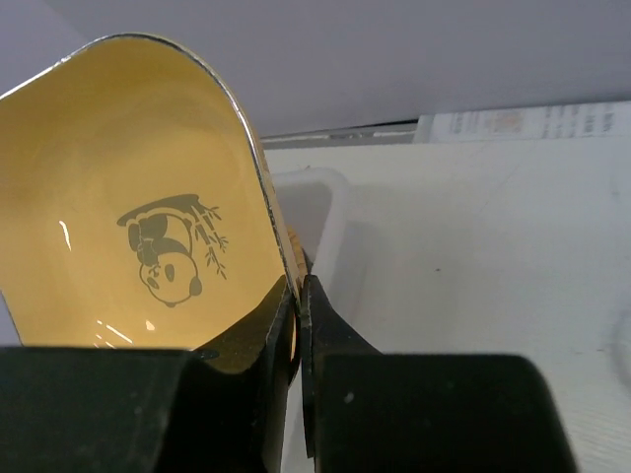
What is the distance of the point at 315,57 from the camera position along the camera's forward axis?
0.491m

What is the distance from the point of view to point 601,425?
0.938 feet

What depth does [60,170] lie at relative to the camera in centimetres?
19.2

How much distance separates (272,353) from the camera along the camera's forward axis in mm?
77

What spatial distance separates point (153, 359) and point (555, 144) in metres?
0.472

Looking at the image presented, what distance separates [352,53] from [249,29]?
0.135 meters

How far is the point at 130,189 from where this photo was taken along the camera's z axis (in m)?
0.190

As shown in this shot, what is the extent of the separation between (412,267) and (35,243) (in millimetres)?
340

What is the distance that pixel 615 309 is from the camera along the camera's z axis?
313 millimetres

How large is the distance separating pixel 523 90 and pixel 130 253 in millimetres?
441

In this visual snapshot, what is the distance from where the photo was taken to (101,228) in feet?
0.644

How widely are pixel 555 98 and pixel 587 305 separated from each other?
0.240 m

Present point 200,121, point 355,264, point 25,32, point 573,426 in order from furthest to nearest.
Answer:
point 25,32
point 355,264
point 573,426
point 200,121

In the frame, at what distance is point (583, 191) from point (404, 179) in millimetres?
189

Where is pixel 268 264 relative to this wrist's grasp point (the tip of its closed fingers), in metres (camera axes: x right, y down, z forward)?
(-0.015, -0.007, 0.026)

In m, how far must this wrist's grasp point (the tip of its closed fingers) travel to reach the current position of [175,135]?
0.093

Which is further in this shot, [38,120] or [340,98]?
[340,98]

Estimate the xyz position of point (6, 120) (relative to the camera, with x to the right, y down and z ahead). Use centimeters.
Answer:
(-13.9, -5.5, 17.2)

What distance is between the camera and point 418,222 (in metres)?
0.446

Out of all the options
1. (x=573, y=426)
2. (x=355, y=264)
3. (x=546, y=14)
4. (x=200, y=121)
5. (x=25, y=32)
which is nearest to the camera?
(x=200, y=121)

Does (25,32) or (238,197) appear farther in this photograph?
(25,32)

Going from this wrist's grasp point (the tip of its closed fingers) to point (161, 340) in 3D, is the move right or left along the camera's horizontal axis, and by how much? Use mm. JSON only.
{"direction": "left", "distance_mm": 72}

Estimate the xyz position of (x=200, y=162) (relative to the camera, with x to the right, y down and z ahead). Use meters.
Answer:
(-0.053, -0.037, 0.178)

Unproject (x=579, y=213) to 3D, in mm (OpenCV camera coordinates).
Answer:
(249, -28, 361)

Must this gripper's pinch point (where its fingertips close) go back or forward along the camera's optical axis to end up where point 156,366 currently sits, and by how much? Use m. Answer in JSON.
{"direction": "back", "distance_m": 0.116}

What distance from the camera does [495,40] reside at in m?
0.389

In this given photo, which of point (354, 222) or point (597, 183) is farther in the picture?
point (354, 222)
